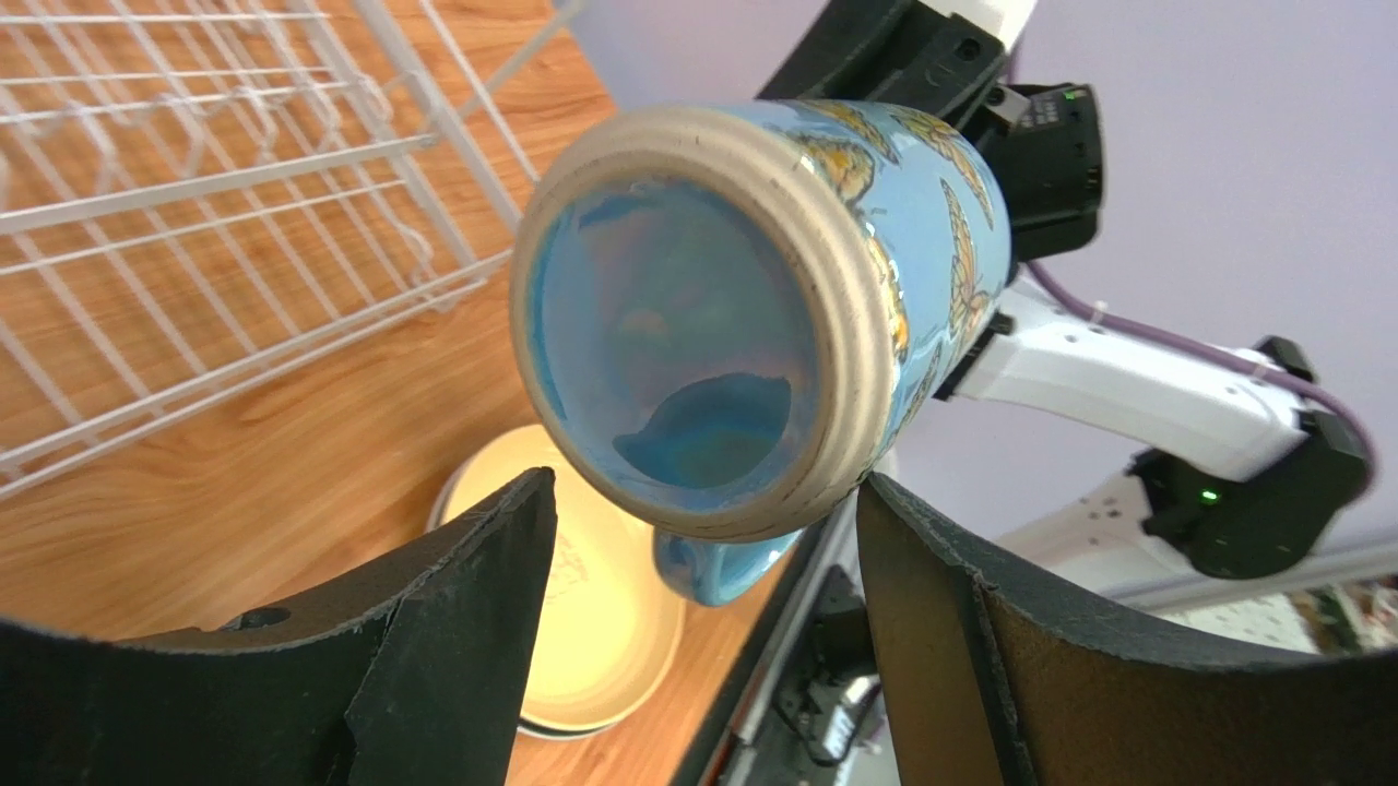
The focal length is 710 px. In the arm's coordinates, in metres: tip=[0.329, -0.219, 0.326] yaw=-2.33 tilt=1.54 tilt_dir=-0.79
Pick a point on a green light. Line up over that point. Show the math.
Green light: at (1210, 495)
Going straight down, the gripper lands at: (225, 726)
Error right in the image ~ 0.371 m
Error up in the image ~ 0.135 m
Image right, in the arm's axes = (cos(yaw), sin(yaw)) = (cos(-2.33), sin(-2.33)) = (-0.688, -0.725)
Image up, in the arm's axes = (-sin(yaw), cos(yaw)) = (0.725, -0.688)
Move = error right * image right + error up * image up = 0.371 * (-0.688, -0.725) + 0.135 * (0.725, -0.688) = (-0.157, -0.362) m
Target = tip + move = (0.329, -0.219) + (-0.157, -0.362) = (0.172, -0.581) m
Distance to move = sqrt((-0.157)**2 + (-0.362)**2) = 0.395 m
Lined up to begin with (within 0.02 m)? 0.395 >= 0.02, so no
